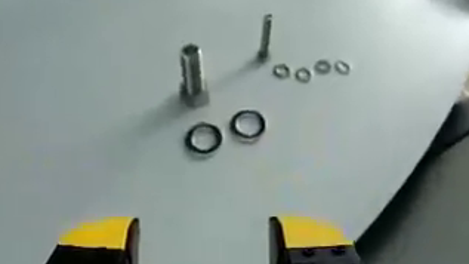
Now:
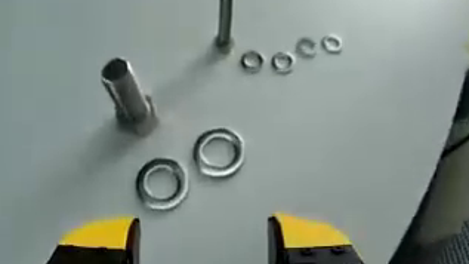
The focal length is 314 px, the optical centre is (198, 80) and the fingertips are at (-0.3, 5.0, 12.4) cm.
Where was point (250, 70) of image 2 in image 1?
[279, 76]
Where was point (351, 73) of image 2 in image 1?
[355, 91]
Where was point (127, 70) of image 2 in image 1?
[198, 53]
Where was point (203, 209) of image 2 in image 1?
[233, 162]
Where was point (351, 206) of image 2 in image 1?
[337, 188]
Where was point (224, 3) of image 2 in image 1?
[265, 25]
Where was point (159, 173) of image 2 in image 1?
[204, 133]
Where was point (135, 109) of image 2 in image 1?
[197, 82]
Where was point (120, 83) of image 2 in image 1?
[192, 59]
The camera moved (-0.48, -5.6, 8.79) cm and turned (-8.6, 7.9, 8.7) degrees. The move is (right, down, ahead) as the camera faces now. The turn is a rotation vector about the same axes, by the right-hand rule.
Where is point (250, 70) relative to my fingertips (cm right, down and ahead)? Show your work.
Same point in image 1: (279, 76)
Lens distortion: small
Corrected for the turn = (279, 76) rotated by (8.6, -7.9, -8.7) degrees = (230, 20)
Shift in y = 20 - 70 = -50 px
Pixels from centre = 20 - 80 = -60 px
Depth = (focal length * move down - pixels from centre * move ahead) / shift = (314 * (-5.6) - (-60) * 8.79) / (-50) = (-1758.4 - (-527.4)) / (-50) = -1231 / (-50) = 24.6 cm
Right of the camera = (x - centre x) * depth / focal length = (250 - 198) * 24.6 / 314 = 4.1 cm
Down from the camera = (y - centre y) * depth / focal length = (70 - 80) * 24.6 / 314 = -0.8 cm
Offset = (right, down, depth) - fingertips = (4.1, -0.8, 24.6) - (-0.3, 5.0, 12.4) = (4.4, -5.8, 12.2) cm
Between the fingers? no
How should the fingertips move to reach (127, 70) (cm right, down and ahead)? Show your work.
Same point in image 1: (198, 53)
Lens distortion: small
Corrected for the turn = (198, 53) rotated by (8.6, -7.9, -8.7) degrees = (146, 8)
Shift in y = 8 - 70 = -62 px
Pixels from centre = 8 - 80 = -72 px
Depth = (focal length * move down - pixels from centre * move ahead) / shift = (314 * (-5.6) - (-72) * 8.79) / (-62) = (-1758.4 - (-632.88)) / (-62) = -1125.52 / (-62) = 18.2 cm
Right of the camera = (x - centre x) * depth / focal length = (127 - 198) * 18.2 / 314 = -4.1 cm
Down from the camera = (y - centre y) * depth / focal length = (70 - 80) * 18.2 / 314 = -0.6 cm
Offset = (right, down, depth) - fingertips = (-4.1, -0.6, 18.2) - (-0.3, 5.0, 12.4) = (-3.8, -5.6, 5.8) cm
Between the fingers? no
